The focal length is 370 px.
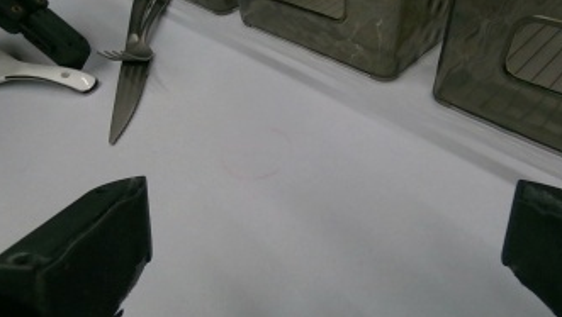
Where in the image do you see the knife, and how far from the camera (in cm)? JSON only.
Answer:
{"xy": [124, 99], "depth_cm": 25.2}

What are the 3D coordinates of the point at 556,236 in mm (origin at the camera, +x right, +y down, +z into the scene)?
(56, 16, 74)

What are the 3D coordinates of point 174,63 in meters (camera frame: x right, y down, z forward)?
(-0.080, -0.071, 0.279)

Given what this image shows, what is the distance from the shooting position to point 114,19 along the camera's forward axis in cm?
34.4

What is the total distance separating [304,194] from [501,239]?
3.46 inches

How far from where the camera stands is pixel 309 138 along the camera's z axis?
0.207 m

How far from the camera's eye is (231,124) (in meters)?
0.223

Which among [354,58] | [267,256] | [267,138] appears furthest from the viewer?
[354,58]

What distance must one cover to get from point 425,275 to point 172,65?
0.737ft

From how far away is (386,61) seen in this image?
22.3 centimetres

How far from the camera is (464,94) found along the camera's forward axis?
19.8 cm

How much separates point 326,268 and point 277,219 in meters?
0.034

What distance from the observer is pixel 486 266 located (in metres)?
0.145

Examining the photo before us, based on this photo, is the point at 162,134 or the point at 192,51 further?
the point at 192,51

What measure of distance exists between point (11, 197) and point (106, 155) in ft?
0.178

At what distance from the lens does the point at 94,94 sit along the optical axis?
26.4cm

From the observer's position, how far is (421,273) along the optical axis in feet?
0.482

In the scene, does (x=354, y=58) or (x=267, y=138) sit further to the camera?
(x=354, y=58)
